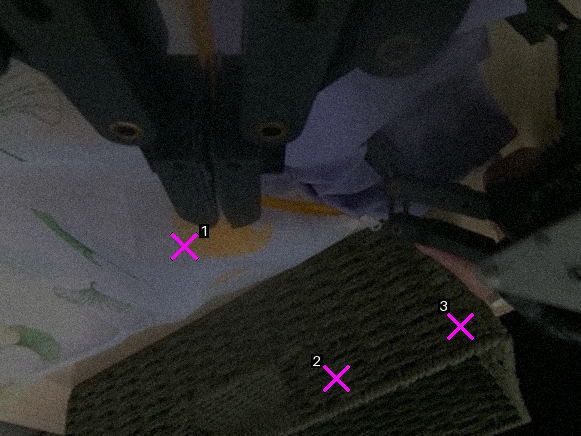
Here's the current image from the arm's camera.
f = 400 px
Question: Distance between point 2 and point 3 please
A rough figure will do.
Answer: 9cm.

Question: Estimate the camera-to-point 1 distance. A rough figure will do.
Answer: 25cm.

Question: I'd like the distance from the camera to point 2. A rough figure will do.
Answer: 27cm.

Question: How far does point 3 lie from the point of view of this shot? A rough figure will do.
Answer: 26cm.

